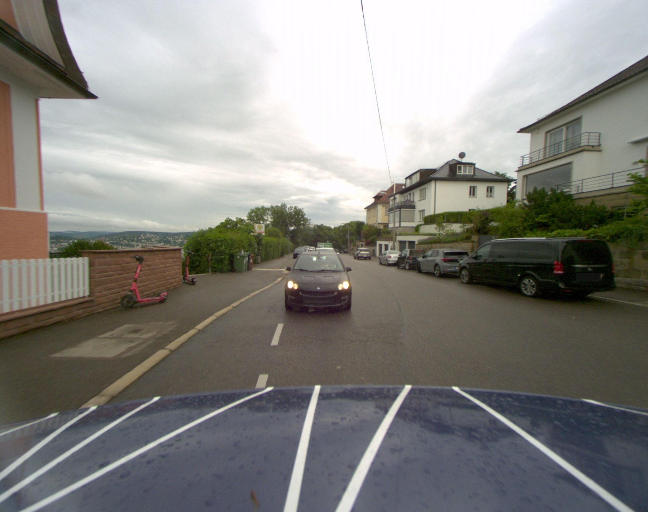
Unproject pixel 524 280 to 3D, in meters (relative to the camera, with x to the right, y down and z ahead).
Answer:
(6.60, 0.81, 9.00)

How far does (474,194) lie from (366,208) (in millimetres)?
35931

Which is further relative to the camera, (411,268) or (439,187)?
(439,187)

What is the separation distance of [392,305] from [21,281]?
25.4 ft

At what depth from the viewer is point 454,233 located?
77.8ft

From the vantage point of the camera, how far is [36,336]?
4.42 meters

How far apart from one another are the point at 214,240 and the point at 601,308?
14641mm

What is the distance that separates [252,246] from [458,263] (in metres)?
13.5

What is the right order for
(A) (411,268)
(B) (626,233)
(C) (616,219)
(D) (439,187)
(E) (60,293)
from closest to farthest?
(E) (60,293) < (B) (626,233) < (C) (616,219) < (A) (411,268) < (D) (439,187)

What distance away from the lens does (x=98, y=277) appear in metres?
5.72

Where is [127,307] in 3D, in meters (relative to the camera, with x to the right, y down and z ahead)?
(-4.53, 1.19, 6.09)

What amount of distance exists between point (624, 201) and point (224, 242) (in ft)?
63.3

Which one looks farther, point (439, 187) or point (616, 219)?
point (439, 187)

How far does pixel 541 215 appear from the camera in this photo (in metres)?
15.5

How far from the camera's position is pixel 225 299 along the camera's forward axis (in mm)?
8309

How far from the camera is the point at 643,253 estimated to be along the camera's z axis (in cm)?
939

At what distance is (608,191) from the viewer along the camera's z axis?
534 inches

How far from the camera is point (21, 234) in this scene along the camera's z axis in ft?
19.4

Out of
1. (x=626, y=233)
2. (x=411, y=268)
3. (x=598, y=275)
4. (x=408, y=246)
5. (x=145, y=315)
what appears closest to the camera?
(x=145, y=315)

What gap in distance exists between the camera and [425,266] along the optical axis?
16057 mm

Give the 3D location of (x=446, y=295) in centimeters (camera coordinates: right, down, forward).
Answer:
(426, 138, 945)

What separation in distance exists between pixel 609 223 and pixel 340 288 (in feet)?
48.0

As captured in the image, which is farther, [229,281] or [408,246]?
[408,246]
